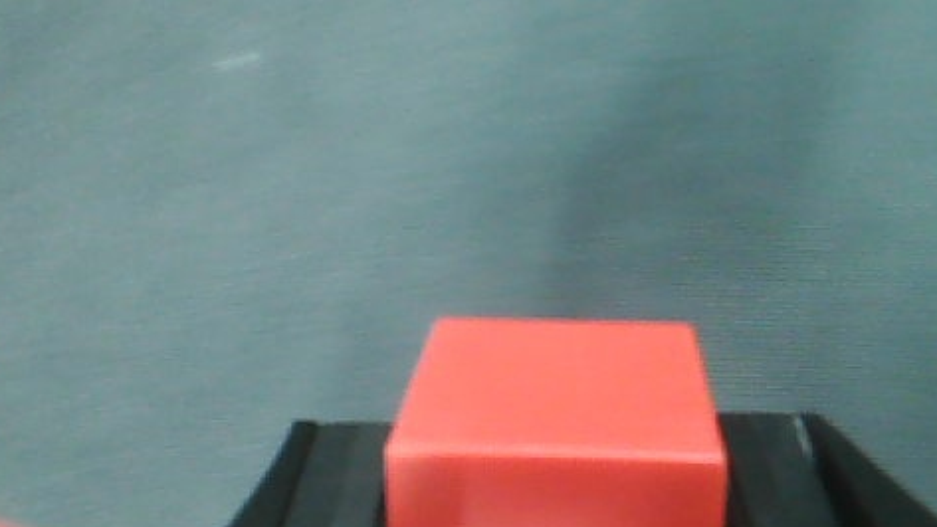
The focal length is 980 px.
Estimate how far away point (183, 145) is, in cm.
27.0
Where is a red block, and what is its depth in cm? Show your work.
Location: (555, 450)
Edge pixels: (389, 523), (722, 523)
Span in the image = 722 − 389 = 333 px
Actual span ≈ 3.2 cm
Distance from the camera = focal length × actual span / span in the image = 980 × 3.2 / 333 = 9.4 cm
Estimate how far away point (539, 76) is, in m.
0.270
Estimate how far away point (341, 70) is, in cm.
27.2
